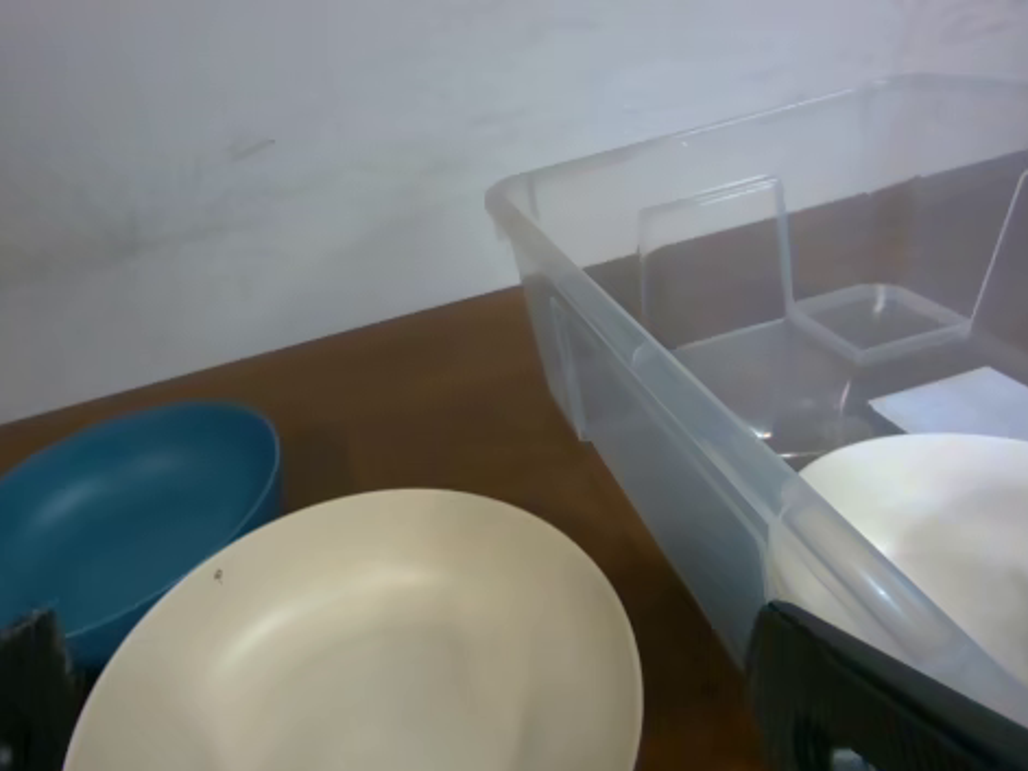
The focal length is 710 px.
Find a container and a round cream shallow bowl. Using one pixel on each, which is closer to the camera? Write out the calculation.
Container: at (830, 252), depth ≈ 46.4 cm
Round cream shallow bowl: at (393, 645), depth ≈ 31.5 cm
Depths: 31.5 < 46.4
Closer to the camera: round cream shallow bowl
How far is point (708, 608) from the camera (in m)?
0.28
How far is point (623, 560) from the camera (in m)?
0.33
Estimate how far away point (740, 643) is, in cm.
25.8
